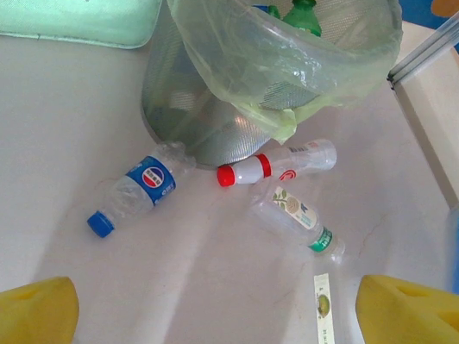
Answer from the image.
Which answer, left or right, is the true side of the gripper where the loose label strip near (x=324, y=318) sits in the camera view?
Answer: right
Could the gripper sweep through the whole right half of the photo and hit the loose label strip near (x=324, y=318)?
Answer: yes
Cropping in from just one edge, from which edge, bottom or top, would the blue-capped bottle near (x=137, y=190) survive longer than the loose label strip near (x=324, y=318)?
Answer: bottom
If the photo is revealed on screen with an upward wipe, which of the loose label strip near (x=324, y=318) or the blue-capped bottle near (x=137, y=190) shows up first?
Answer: the loose label strip
